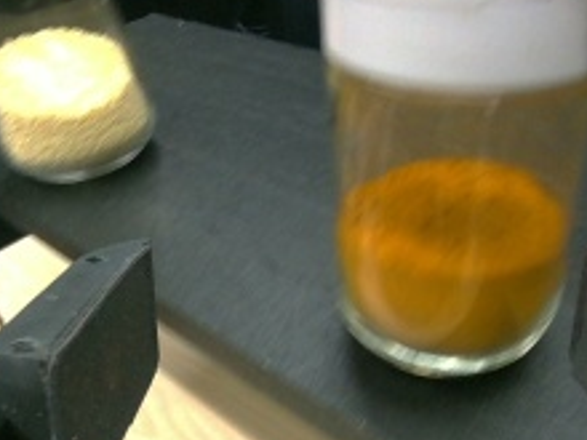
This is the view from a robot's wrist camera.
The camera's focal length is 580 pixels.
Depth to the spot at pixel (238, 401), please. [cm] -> 38.7 centimeters
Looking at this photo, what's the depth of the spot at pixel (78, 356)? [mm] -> 73 millimeters
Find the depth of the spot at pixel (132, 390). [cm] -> 9.0 centimeters
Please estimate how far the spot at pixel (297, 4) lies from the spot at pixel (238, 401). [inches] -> 57.4 inches
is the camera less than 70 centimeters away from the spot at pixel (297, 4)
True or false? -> false
